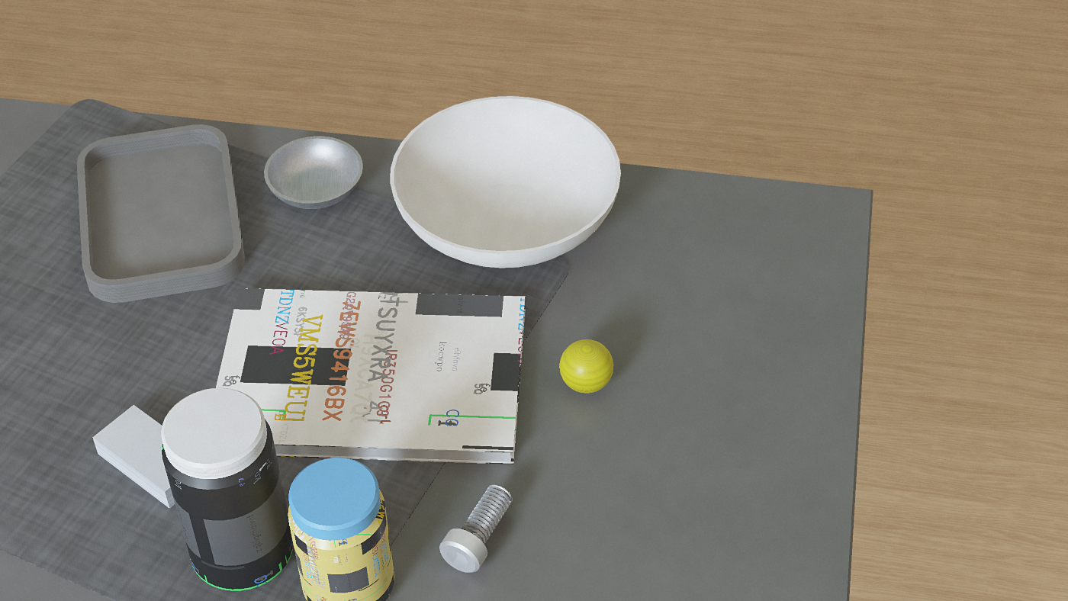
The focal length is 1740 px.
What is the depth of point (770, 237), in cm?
140.2
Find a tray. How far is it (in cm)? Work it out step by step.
Position in the image: (159, 213)
Edges: (80, 224), (236, 202)
Size in the image = √((236 - 80)² + (224 - 202)²) = 158 px
Actual size ≈ 12.5 cm
Distance = focal length × actual size / size in the image = 1740 × 12.5 / 158 = 137.7 cm
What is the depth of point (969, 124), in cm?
244.8
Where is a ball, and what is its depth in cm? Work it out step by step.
Position in the image: (586, 366)
Edges: (586, 339), (586, 393)
Size in the image = 393 - 339 = 54 px
Actual size ≈ 3.9 cm
Distance = focal length × actual size / size in the image = 1740 × 3.9 / 54 = 125.7 cm
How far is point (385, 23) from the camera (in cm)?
262.3
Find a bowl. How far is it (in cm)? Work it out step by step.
Position in the image: (505, 180)
Edges: (390, 181), (619, 181)
Size in the image = 619 - 390 = 229 px
Actual size ≈ 18.2 cm
Distance = focal length × actual size / size in the image = 1740 × 18.2 / 229 = 138.3 cm
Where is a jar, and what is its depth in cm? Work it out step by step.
Position in the image: (340, 532)
Edges: (292, 537), (387, 525)
Size in the image = √((387 - 292)² + (537 - 525)²) = 96 px
Actual size ≈ 6.0 cm
Distance = focal length × actual size / size in the image = 1740 × 6.0 / 96 = 108.8 cm
